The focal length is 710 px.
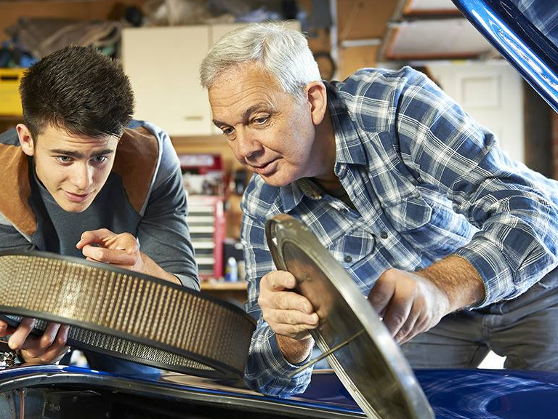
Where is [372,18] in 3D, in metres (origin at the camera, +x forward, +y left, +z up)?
(5.72, -0.73, 1.50)

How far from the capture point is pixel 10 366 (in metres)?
1.10

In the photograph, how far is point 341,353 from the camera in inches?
39.7

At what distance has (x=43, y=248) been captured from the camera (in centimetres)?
193

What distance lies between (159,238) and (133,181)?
0.63 feet

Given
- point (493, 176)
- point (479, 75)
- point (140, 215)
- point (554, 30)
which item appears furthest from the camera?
point (479, 75)

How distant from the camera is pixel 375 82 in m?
1.81

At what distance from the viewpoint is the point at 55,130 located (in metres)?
1.68

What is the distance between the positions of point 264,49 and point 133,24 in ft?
13.0

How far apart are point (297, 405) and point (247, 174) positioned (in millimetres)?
4231

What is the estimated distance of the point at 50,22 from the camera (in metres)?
5.44

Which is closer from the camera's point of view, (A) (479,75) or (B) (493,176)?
(B) (493,176)

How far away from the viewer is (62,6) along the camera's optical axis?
583 cm

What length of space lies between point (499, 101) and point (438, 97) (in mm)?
4003

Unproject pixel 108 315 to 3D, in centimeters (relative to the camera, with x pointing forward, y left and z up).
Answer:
(88, 21, -13)

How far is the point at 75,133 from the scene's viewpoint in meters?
1.66

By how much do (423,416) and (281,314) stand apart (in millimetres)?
332

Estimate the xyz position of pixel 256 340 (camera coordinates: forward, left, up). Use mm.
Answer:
(1395, 45, -258)

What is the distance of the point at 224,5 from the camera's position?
5.36 metres

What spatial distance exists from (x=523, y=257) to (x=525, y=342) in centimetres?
87

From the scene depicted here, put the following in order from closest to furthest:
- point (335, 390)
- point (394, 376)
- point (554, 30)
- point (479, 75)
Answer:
point (394, 376), point (554, 30), point (335, 390), point (479, 75)

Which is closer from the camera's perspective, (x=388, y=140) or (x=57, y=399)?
(x=57, y=399)

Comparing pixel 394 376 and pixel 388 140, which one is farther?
pixel 388 140
